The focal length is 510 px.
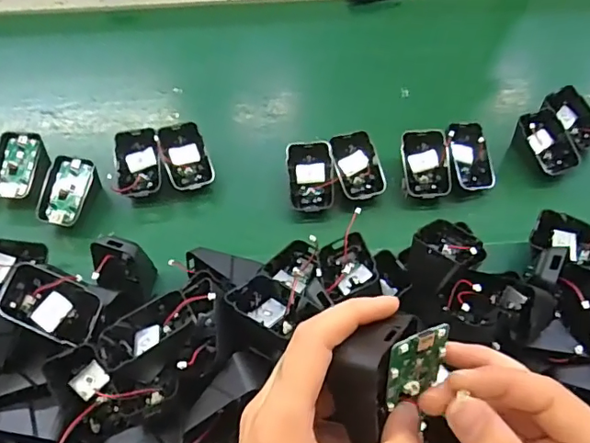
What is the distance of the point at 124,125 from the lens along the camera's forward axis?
1.923 ft

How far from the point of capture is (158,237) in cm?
50.2

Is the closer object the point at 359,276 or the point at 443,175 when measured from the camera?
the point at 359,276

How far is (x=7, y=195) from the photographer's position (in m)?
0.517

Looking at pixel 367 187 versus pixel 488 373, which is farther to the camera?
pixel 367 187

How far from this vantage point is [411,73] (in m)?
0.732

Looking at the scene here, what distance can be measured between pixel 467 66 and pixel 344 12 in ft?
0.612

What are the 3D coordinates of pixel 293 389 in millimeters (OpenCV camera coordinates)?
(-1, 71, 217)

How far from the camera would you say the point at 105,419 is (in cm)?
38.4

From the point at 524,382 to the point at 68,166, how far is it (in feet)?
1.481

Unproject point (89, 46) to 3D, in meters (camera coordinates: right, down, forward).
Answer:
(-0.284, -0.242, 0.710)

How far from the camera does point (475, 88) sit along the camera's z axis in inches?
27.82

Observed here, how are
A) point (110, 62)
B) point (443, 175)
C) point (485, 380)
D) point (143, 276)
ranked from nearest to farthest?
point (485, 380)
point (143, 276)
point (443, 175)
point (110, 62)

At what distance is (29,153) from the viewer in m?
0.527

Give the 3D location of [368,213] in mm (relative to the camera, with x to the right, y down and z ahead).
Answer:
(73, -8, 516)

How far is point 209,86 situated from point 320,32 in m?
0.175

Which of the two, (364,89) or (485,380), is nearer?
(485,380)

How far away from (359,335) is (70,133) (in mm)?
475

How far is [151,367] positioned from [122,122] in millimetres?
312

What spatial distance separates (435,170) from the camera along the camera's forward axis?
51.5 centimetres

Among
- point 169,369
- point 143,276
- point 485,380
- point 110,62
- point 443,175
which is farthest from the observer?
point 110,62

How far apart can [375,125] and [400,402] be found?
1.901 feet

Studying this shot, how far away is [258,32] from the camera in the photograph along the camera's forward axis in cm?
72.2
